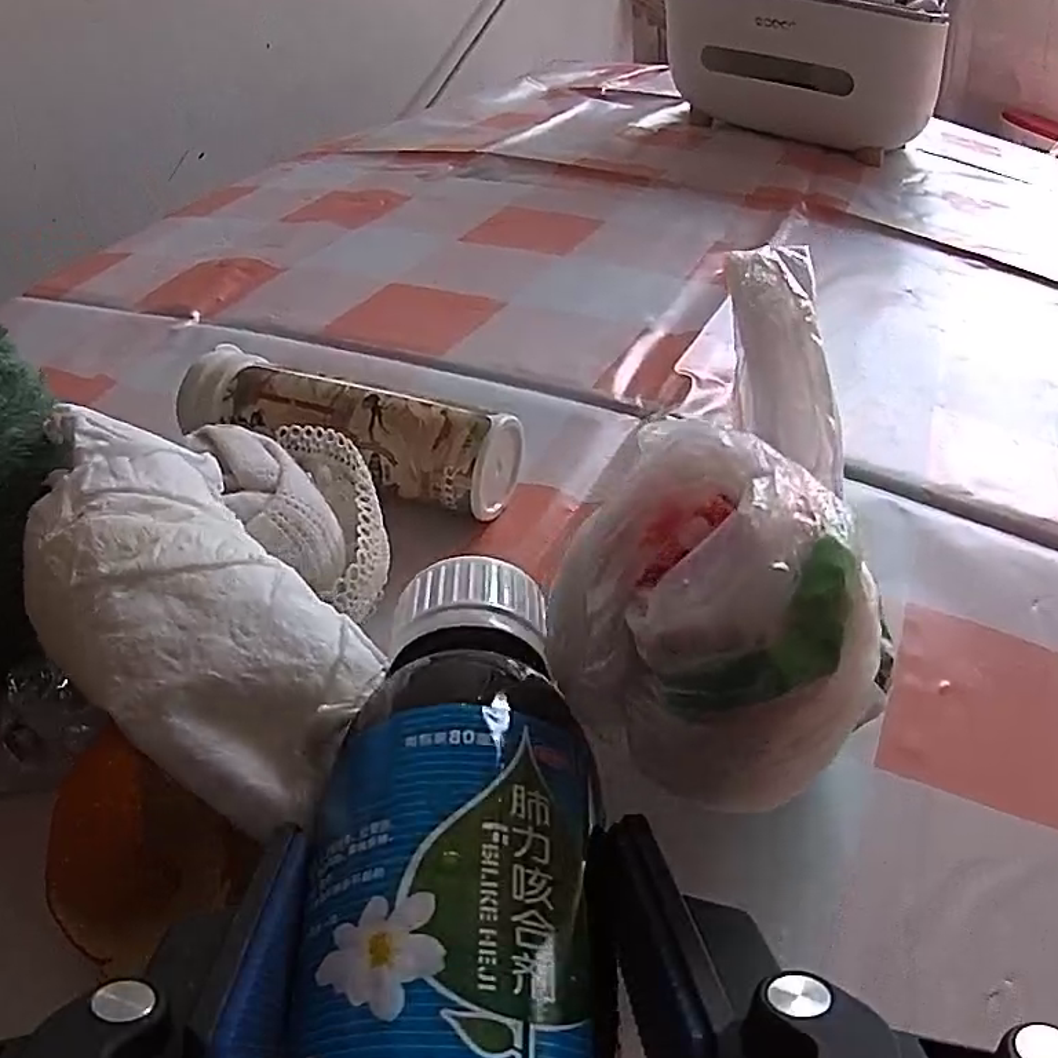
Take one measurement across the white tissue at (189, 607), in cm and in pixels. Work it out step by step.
True size: about 3.4 cm
Opposite edges: (87, 698), (260, 545)
Size in pixels = sqrt((260 - 87)^2 + (698 - 545)^2) = 231 px
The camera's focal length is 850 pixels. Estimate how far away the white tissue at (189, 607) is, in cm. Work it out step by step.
Depth = focal length * true size / size in pixels = 850 * 3.4 / 231 = 12.5 cm
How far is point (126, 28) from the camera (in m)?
0.53
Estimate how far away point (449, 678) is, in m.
0.12
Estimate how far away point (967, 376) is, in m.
0.27
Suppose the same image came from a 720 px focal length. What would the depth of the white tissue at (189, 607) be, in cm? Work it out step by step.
Depth = focal length * true size / size in pixels = 720 * 3.4 / 231 = 10.6 cm
